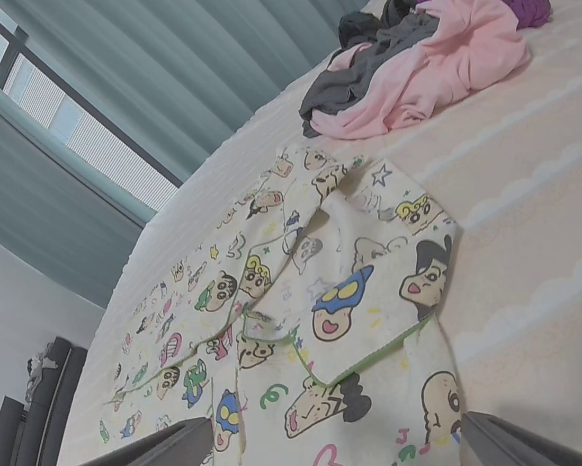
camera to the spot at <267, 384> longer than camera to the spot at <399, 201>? no
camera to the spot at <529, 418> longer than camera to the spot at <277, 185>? no
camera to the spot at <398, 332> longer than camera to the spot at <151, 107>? no
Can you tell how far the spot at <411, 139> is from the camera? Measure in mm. 281 mm
